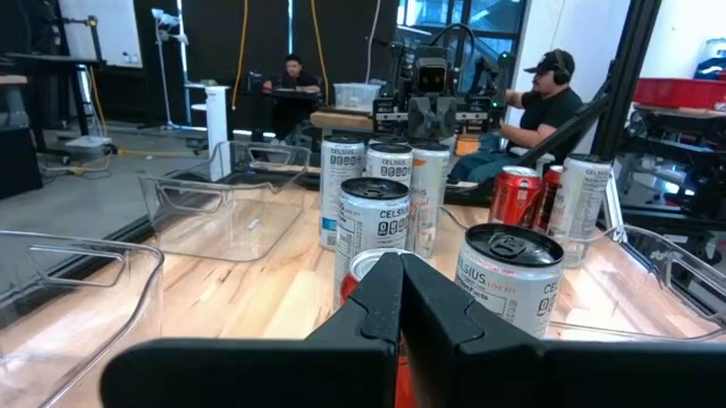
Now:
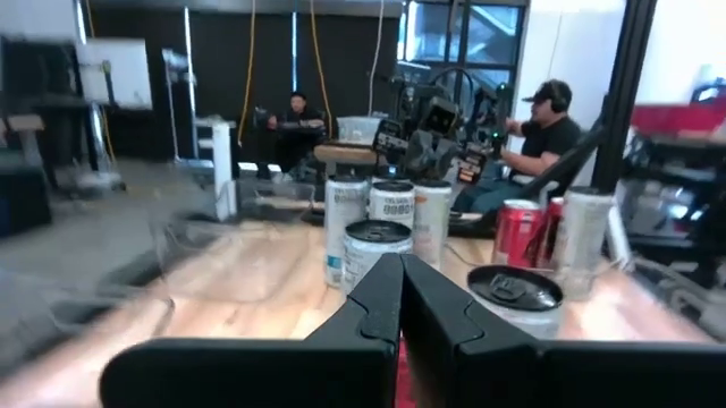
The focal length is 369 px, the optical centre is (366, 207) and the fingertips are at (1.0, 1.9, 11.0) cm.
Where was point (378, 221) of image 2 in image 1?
[375, 179]
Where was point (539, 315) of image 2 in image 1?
[538, 270]
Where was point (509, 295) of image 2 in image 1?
[508, 252]
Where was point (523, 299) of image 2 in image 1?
[522, 256]
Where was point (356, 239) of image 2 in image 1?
[353, 196]
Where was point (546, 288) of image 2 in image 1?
[545, 247]
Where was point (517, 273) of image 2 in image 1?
[516, 232]
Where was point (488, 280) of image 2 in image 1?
[486, 238]
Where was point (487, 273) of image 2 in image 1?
[485, 231]
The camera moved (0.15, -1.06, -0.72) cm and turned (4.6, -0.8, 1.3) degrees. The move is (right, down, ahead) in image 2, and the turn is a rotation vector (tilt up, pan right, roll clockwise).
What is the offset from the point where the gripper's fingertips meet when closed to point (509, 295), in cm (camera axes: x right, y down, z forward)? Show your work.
In image 1: (508, 252)
Lens distortion: small
Without the rotation = (508, 252) rotated by (-4.6, 0.8, -1.3) degrees = (517, 279)
Disparity in y = 279 - 295 = -16 px
Pixels from centre = 279 - 207 = 72 px
Depth = (focal length × move down - pixels from centre × move ahead) / disparity = (369 × (-1.06) - 72 × (-0.72)) / (-16) = (-391.14 - (-51.84)) / (-16) = -339.3 / (-16) = 21.2 cm
Right of the camera = (x - centre x) × depth / focal length = (509 - 366) × 21.2 / 369 = 8.2 cm
Down from the camera = (y - centre y) × depth / focal length = (295 - 207) × 21.2 / 369 = 5.1 cm
From the fingertips = (right, down, depth) - fingertips = (8.2, 5.1, 21.2) - (1.0, 1.9, 11.0) = (7.2, 3.2, 10.2) cm
Is that point where the fingertips would close? no
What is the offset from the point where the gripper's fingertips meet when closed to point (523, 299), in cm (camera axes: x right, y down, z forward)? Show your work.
In image 1: (522, 256)
Lens distortion: small
Without the rotation = (522, 256) rotated by (-4.6, 0.8, -1.3) degrees = (532, 283)
Disparity in y = 283 - 299 = -16 px
Pixels from centre = 283 - 207 = 76 px
Depth = (focal length × move down - pixels from centre × move ahead) / disparity = (369 × (-1.06) - 76 × (-0.72)) / (-16) = (-391.14 - (-54.72)) / (-16) = -336.42 / (-16) = 21.0 cm
Right of the camera = (x - centre x) × depth / focal length = (523 - 366) × 21.0 / 369 = 8.9 cm
Down from the camera = (y - centre y) × depth / focal length = (299 - 207) × 21.0 / 369 = 5.2 cm
From the fingertips = (right, down, depth) - fingertips = (8.9, 5.2, 21.0) - (1.0, 1.9, 11.0) = (7.9, 3.3, 10.0) cm
Is that point where the fingertips would close? no
